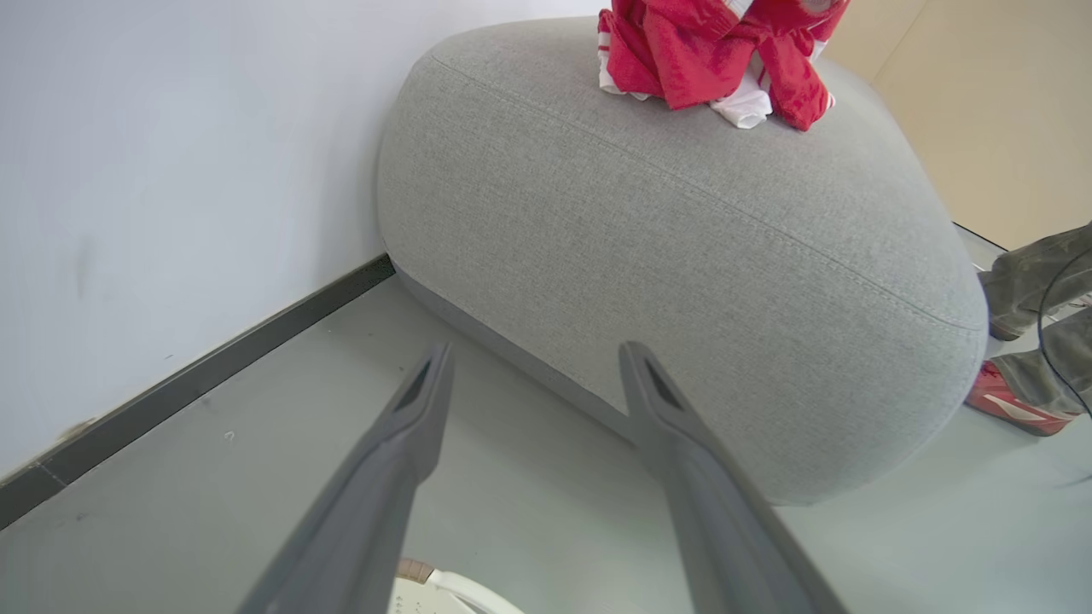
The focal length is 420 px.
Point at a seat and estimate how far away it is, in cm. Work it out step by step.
Position in the image: (682, 257)
Opposite edges: (395, 101), (981, 362)
Size in the image = √((981 − 395)² + (362 − 101)²) = 641 px
True size ≈ 49.4 cm
Depth = focal length × true size / size in the image = 420 × 49.4 / 641 = 32.4 cm
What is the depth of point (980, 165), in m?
1.38
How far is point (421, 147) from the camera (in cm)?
36.2
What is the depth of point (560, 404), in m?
0.52
